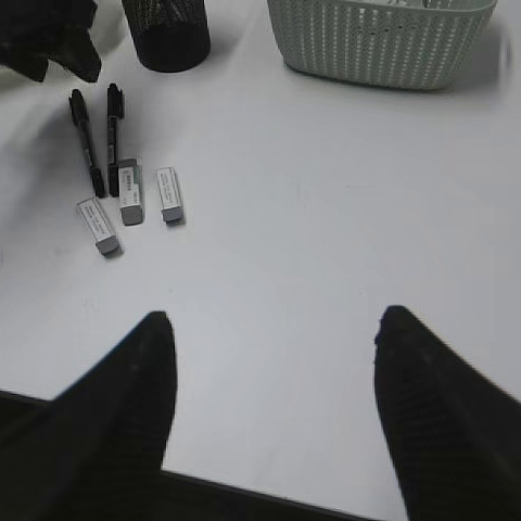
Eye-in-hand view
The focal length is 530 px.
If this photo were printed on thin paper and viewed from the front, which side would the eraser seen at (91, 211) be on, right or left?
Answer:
left
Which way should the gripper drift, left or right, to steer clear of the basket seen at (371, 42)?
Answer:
left
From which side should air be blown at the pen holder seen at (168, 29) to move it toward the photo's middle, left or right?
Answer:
left
